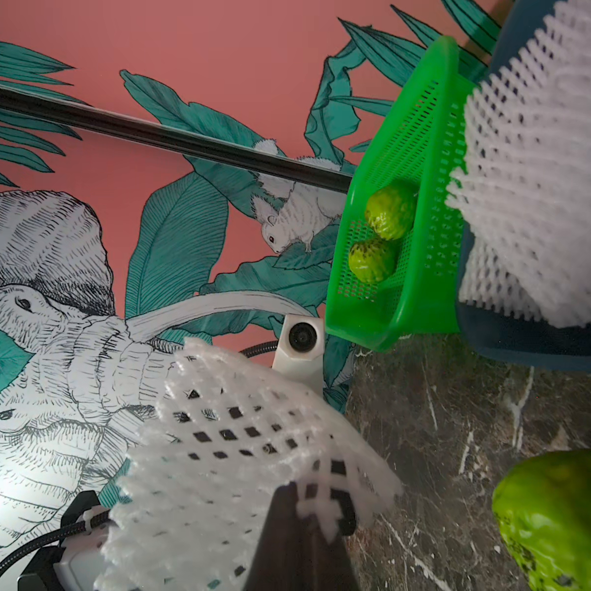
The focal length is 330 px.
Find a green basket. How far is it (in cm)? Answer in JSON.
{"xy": [416, 150], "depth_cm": 43.0}
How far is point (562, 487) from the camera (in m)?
0.14
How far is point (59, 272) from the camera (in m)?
0.71
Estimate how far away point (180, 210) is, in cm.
74.8
